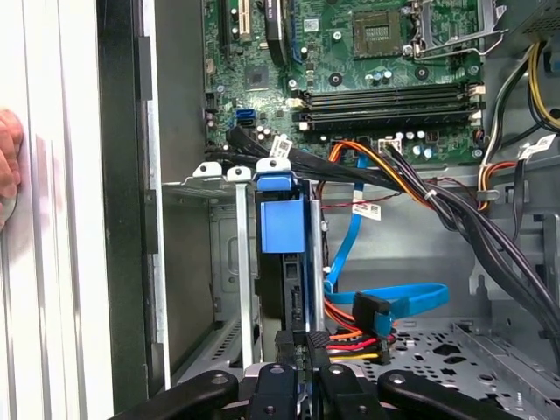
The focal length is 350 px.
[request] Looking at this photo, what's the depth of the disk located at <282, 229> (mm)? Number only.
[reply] 175
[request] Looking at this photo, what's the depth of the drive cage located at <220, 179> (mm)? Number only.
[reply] 184
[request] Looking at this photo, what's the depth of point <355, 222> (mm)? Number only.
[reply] 260
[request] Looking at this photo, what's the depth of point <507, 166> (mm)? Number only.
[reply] 265
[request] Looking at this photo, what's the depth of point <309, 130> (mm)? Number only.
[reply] 309
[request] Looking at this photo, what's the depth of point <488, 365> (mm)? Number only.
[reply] 238
